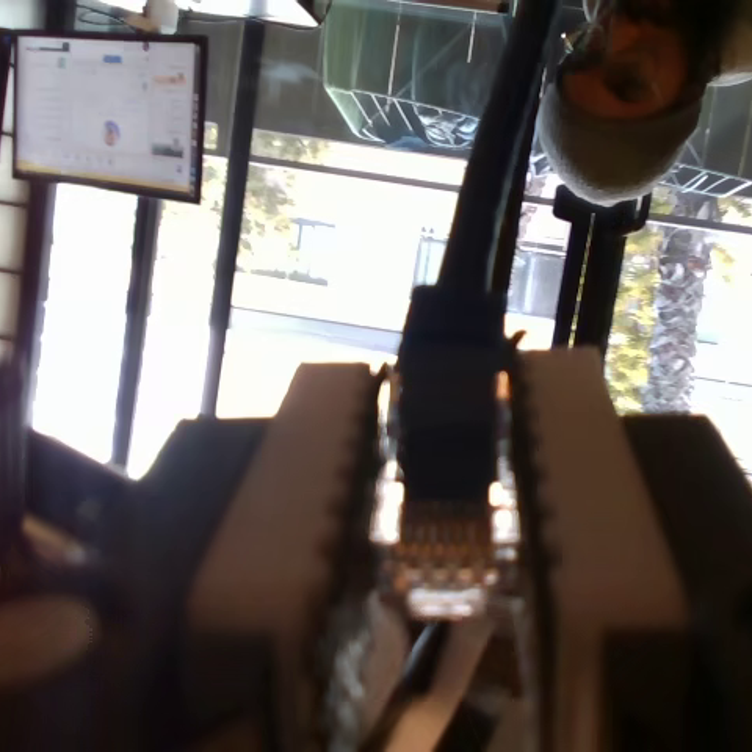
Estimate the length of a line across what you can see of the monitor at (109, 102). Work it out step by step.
Physical size ≈ 31.1 cm
Edge pixels: (106, 187), (112, 35)
Size in pixels = √((112 - 106)² + (187 - 35)²) = 152 px
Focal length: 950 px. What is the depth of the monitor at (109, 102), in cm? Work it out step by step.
Distance from the camera = focal length · physical size / size in pixels = 950 · 31.1 / 152 = 194.4 cm
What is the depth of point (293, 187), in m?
3.153
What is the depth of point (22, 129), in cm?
210.8
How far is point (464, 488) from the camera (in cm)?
10.5
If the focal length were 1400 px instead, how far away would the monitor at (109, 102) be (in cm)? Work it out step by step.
Distance from the camera = focal length · physical size / size in pixels = 1400 · 31.1 / 152 = 286.4 cm
